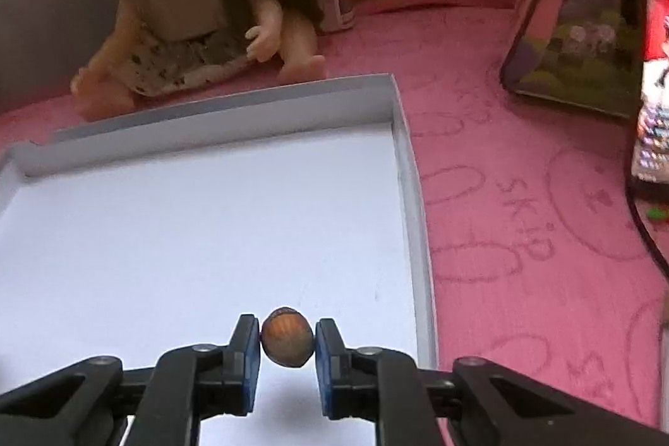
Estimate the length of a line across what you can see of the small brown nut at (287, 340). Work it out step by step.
Physical size ≈ 1.9 cm
Endpoints: (287, 307), (287, 366)
Apparent size = 366 − 307 = 59 px
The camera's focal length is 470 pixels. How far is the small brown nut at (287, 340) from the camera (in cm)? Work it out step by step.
Depth = focal length × physical size / apparent size = 470 × 1.9 / 59 = 15.1 cm
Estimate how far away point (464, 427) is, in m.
0.08
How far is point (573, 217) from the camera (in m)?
0.21
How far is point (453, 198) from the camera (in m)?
0.24
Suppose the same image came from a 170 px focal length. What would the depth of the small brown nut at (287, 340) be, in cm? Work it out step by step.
Depth = focal length × physical size / apparent size = 170 × 1.9 / 59 = 5.5 cm
